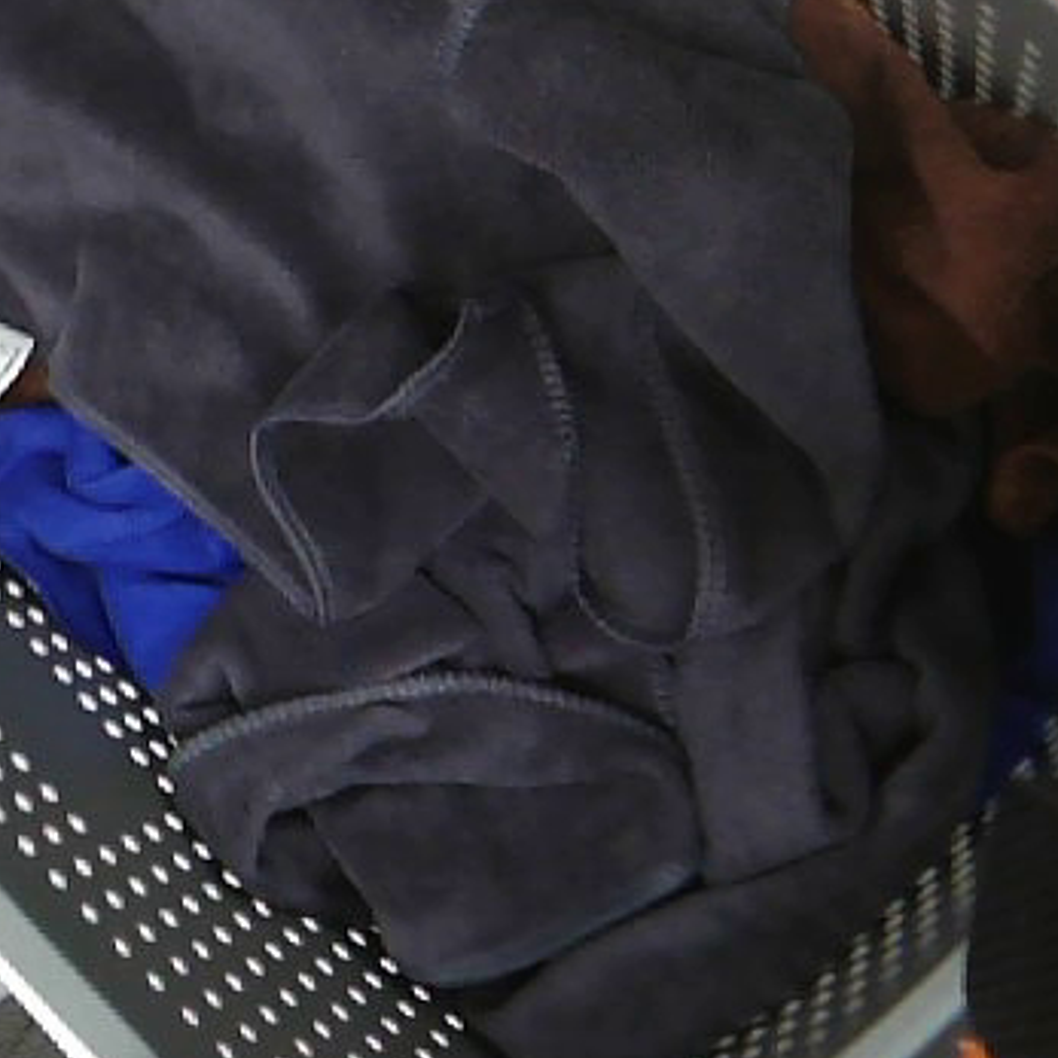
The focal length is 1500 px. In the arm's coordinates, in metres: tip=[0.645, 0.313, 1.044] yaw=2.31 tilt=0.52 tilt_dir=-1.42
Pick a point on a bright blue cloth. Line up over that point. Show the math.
Bright blue cloth: at (129, 568)
Spot straight below the gripper: (813, 571)
Error right in the picture: about -0.183 m
Error up in the picture: about -0.014 m
Picture right, in the arm's axes = (cos(yaw), sin(yaw)) = (cos(2.31), sin(2.31)) = (-0.674, 0.739)
Picture up, in the arm's axes = (-sin(yaw), cos(yaw)) = (-0.739, -0.674)
Move = error right * picture right + error up * picture up = -0.183 * (-0.674, 0.739) + (-0.014) * (-0.739, -0.674) = (0.134, -0.126) m
Goal = tip + move = (0.645, 0.313) + (0.134, -0.126) = (0.779, 0.187) m
Length of the move = sqrt(0.134^2 + (-0.126)^2) = 0.184 m
Lined up before moving (within 0.02 m)? 0.184 >= 0.02, so no
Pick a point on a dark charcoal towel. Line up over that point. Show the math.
Dark charcoal towel: at (400, 172)
Spot straight below the gripper: (813, 571)
Error right in the picture: about -0.115 m
Error up in the picture: about 0.094 m
Picture right, in the arm's axes = (cos(yaw), sin(yaw)) = (cos(2.31), sin(2.31)) = (-0.674, 0.739)
Picture up, in the arm's axes = (-sin(yaw), cos(yaw)) = (-0.739, -0.674)
Move = error right * picture right + error up * picture up = -0.115 * (-0.674, 0.739) + 0.094 * (-0.739, -0.674) = (0.008, -0.148) m
Goal = tip + move = (0.645, 0.313) + (0.008, -0.148) = (0.653, 0.165) m
Length of the move = sqrt(0.008^2 + (-0.148)^2) = 0.148 m
Lined up before moving (within 0.02 m)? 0.148 >= 0.02, so no
